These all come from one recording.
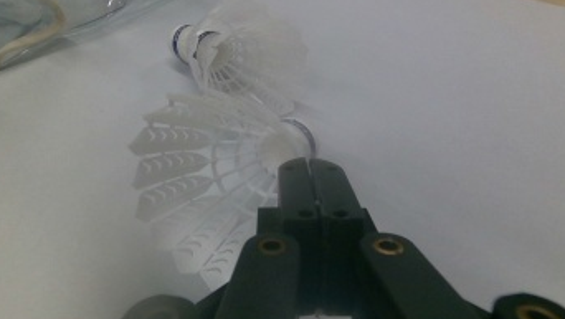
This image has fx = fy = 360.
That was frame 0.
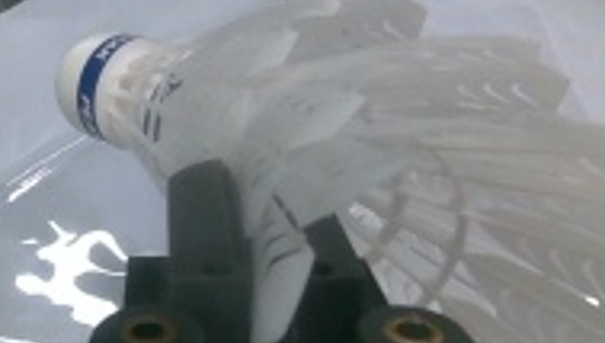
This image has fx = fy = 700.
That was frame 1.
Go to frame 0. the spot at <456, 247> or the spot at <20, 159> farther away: The spot at <20, 159>
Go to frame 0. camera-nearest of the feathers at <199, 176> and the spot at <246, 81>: The feathers at <199, 176>
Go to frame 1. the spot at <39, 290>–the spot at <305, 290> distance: 16 cm
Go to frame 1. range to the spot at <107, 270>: 22 cm
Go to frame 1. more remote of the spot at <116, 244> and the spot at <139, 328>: The spot at <116, 244>
